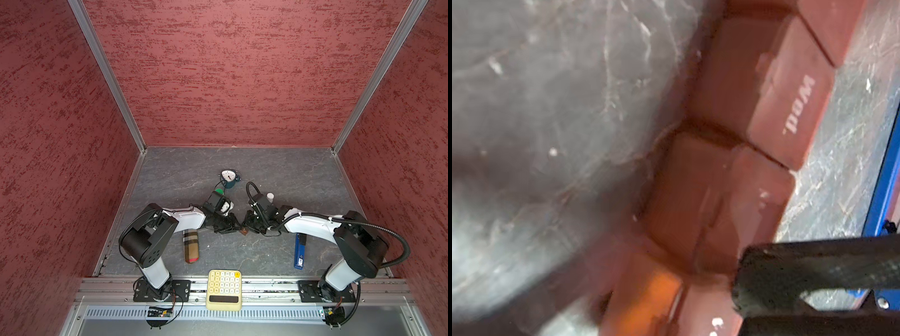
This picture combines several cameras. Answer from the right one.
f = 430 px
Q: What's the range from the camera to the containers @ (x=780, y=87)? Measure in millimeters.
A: about 100 mm
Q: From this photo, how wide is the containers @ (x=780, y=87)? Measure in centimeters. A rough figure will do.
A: about 4 cm
